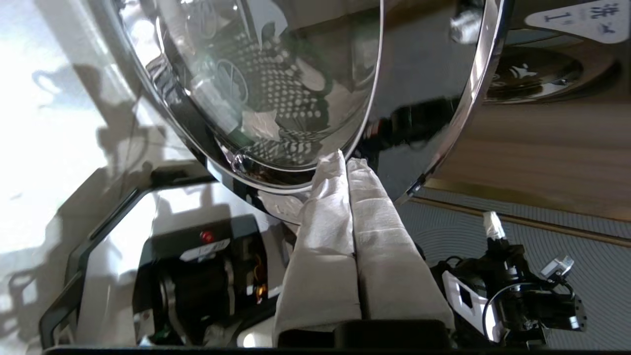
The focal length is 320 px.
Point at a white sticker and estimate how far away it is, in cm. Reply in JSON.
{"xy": [198, 252], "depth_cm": 77.1}
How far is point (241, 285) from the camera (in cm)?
82.2
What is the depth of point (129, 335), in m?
0.63
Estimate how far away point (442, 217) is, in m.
1.13
